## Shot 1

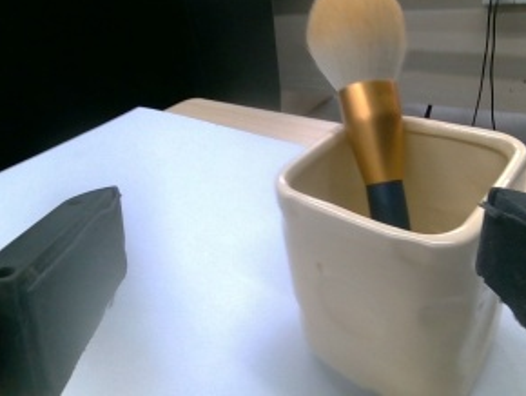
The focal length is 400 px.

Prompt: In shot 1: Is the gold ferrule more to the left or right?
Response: right

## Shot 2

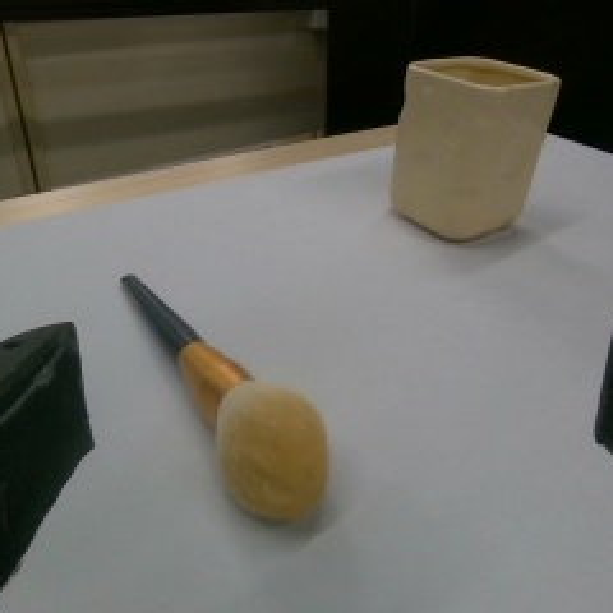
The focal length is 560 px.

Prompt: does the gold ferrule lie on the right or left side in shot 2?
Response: left

